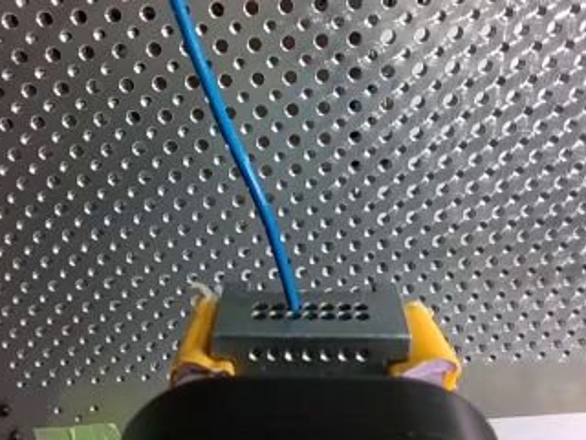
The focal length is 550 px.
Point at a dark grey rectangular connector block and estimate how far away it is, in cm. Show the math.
Position in the image: (343, 336)
Opposite edges: (213, 330), (407, 330)
Apparent span = 407 − 213 = 194 px
Actual span ≈ 4.0 cm
Distance from the camera = focal length × actual span ÷ apparent span = 550 × 4.0 ÷ 194 = 11.3 cm
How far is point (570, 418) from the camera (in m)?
0.483
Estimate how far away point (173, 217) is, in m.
0.382
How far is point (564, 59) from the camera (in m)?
0.341
